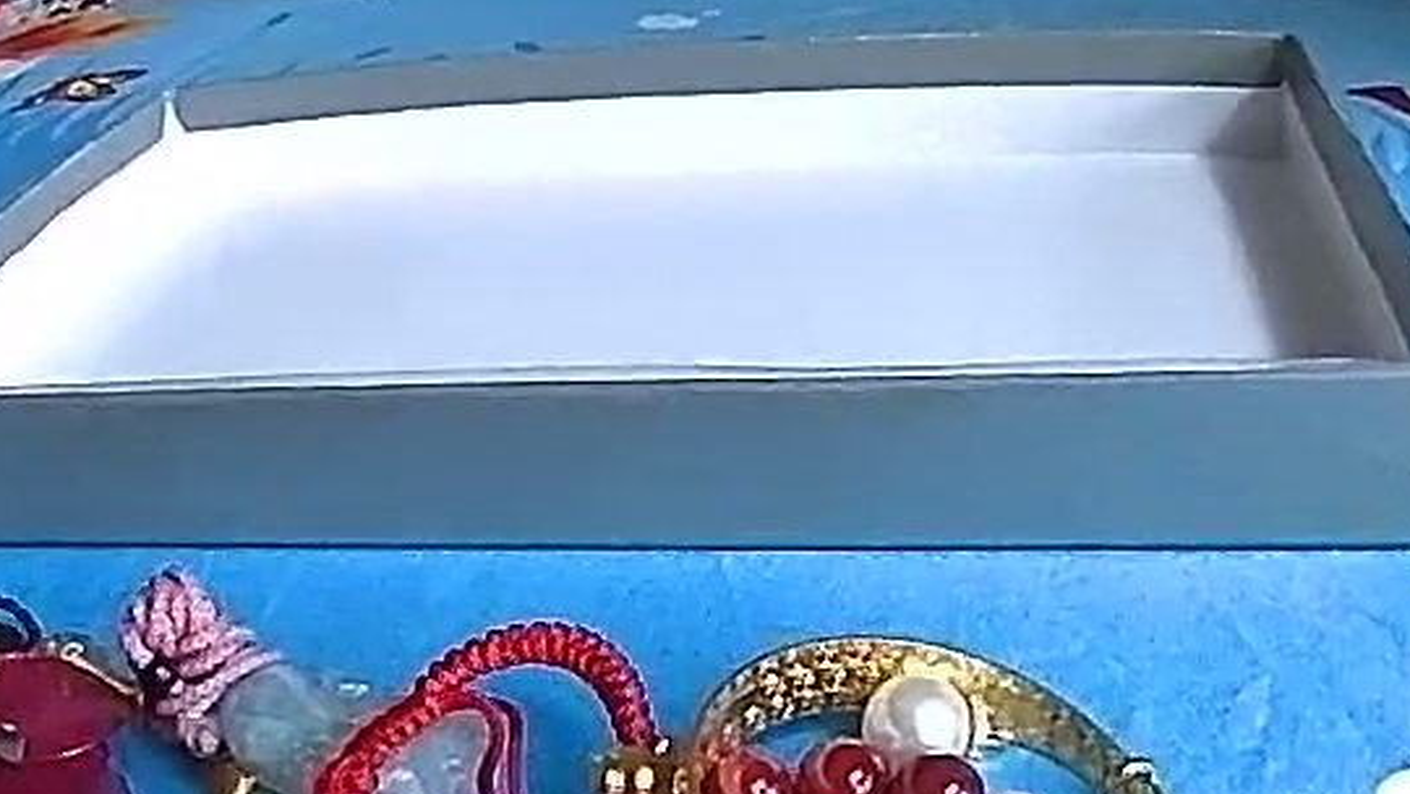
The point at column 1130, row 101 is two centimetres above the table.
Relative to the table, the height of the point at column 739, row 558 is zero centimetres.
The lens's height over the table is fourteen centimetres.
